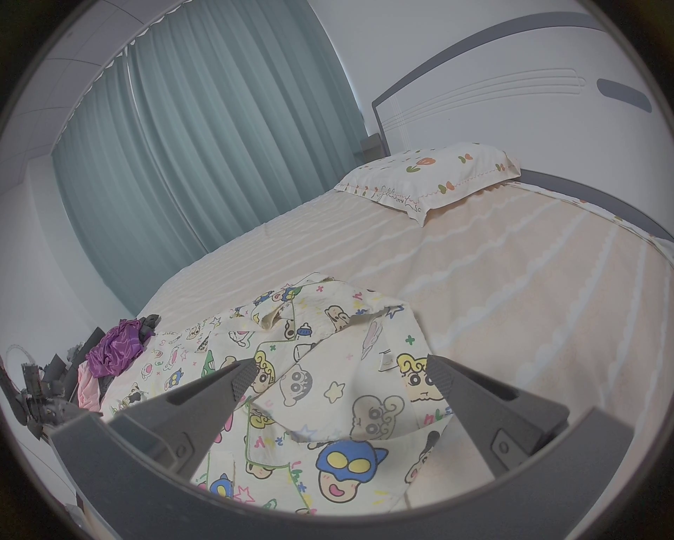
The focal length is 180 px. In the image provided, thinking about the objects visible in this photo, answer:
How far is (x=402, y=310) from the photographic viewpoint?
0.547 feet

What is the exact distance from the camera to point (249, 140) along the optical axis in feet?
3.63

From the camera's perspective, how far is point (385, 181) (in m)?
0.48

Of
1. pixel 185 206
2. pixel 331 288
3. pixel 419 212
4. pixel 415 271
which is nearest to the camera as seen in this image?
pixel 331 288

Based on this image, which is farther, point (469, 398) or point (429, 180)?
point (429, 180)

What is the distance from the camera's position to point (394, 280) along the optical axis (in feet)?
0.82

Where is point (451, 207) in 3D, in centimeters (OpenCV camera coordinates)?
(26.1, -14.2, 35.6)

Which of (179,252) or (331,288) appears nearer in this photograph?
(331,288)

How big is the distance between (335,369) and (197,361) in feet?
0.83

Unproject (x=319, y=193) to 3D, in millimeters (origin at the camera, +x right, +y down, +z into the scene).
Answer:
(-133, -634, 1440)

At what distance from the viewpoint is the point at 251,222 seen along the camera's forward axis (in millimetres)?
1394

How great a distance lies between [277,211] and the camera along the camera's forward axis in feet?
4.62

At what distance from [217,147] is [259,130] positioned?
0.35m

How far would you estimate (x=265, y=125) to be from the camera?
107.8 centimetres

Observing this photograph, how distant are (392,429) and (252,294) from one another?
0.36m

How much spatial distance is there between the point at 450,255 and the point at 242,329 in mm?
339

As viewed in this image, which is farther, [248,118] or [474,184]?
[248,118]

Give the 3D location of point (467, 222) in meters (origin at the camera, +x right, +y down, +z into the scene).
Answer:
(0.247, -0.089, 0.289)

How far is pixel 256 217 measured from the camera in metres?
1.39

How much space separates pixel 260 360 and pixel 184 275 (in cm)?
118.4

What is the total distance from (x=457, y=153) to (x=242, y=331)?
0.62 meters

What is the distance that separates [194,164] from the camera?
107.1cm

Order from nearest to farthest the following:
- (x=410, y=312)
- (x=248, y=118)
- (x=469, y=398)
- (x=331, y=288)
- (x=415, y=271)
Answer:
(x=469, y=398), (x=410, y=312), (x=331, y=288), (x=415, y=271), (x=248, y=118)
